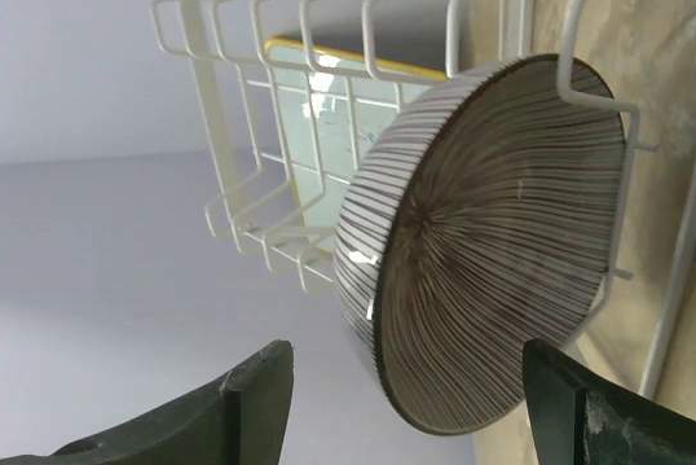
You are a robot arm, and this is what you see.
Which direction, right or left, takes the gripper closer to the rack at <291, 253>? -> left
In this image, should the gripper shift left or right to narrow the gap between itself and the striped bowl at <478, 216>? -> right
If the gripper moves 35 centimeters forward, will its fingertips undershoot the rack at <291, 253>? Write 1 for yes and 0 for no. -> 0
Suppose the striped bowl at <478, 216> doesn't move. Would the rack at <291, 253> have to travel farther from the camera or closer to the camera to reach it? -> closer
